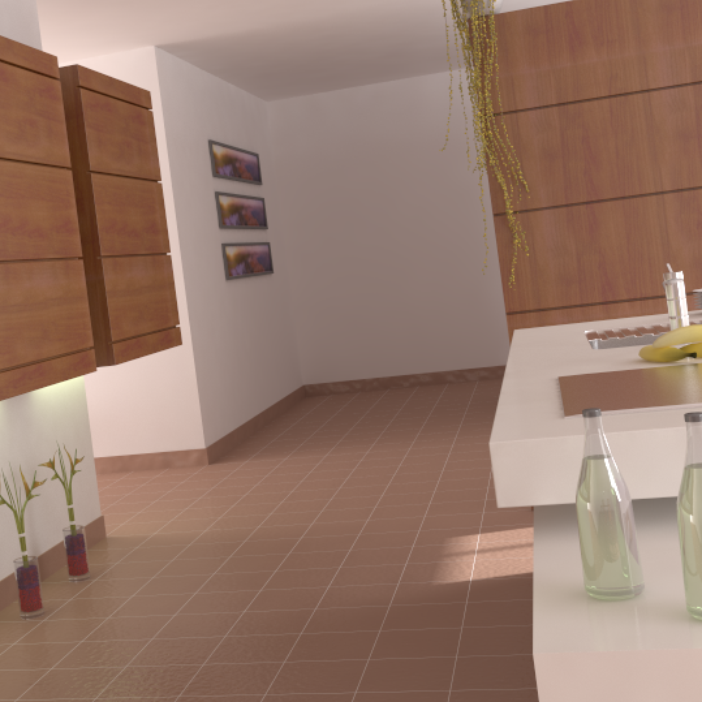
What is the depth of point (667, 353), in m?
2.44
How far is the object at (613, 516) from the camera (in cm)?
143.4
